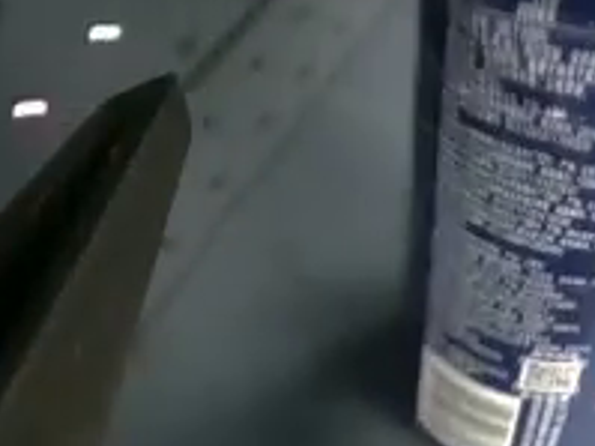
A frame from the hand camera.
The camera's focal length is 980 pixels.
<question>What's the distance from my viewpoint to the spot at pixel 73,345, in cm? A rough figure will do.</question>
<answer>9</answer>
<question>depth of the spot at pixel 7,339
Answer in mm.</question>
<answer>90</answer>
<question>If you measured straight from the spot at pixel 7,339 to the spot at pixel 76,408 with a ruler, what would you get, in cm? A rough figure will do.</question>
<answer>1</answer>
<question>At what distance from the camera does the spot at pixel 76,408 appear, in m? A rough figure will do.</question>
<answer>0.10</answer>
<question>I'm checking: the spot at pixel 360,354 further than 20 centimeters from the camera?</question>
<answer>yes</answer>
